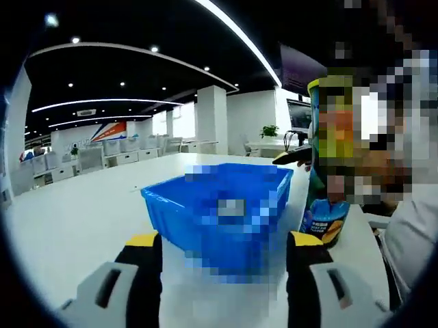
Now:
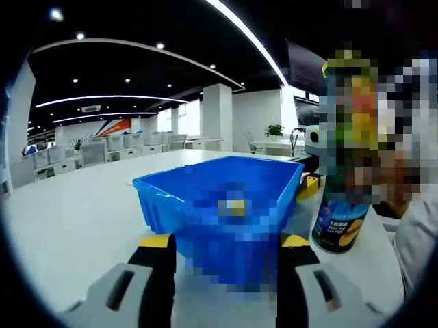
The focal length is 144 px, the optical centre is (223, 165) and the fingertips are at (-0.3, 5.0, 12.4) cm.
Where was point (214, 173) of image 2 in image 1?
[212, 181]
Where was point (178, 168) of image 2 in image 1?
[179, 177]
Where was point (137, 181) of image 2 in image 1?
[144, 191]
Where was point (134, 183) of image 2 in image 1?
[142, 192]
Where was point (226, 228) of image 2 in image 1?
[223, 227]
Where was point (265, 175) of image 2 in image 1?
[257, 182]
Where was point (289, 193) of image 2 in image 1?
[279, 196]
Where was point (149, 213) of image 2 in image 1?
[156, 218]
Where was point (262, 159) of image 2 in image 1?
[256, 165]
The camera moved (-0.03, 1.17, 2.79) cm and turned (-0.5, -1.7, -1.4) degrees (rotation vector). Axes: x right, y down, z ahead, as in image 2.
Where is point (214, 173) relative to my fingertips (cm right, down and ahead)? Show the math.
Same point in image 1: (212, 181)
Lens distortion: small
With the camera's turn undone = (212, 181) rotated by (0.5, 1.7, 1.4) degrees = (216, 179)
Shift in y = 179 - 173 = 6 px, too small to triangulate
Depth: about 27.5 cm
Right of the camera = (x - centre x) * depth / focal length = (214 - 223) * 27.5 / 144 = -1.7 cm
Down from the camera = (y - centre y) * depth / focal length = (173 - 165) * 27.5 / 144 = 1.5 cm
From the fingertips = (right, down, depth) - fingertips = (-1.7, 1.5, 27.5) - (-0.3, 5.0, 12.4) = (-1.4, -3.5, 15.1) cm
Between the fingers? no
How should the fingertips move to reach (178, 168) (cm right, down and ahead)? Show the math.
Same point in image 1: (179, 177)
Lens distortion: small
With the camera's turn undone = (179, 177) rotated by (0.5, 1.7, 1.4) degrees = (183, 175)
Shift in y = 175 - 168 = 7 px, too small to triangulate
Depth: about 21.1 cm
Right of the camera: about -6.8 cm
Down from the camera: about 0.4 cm
From the fingertips = (right, down, depth) - fingertips = (-6.8, 0.4, 21.1) - (-0.3, 5.0, 12.4) = (-6.5, -4.6, 8.7) cm
Between the fingers? no
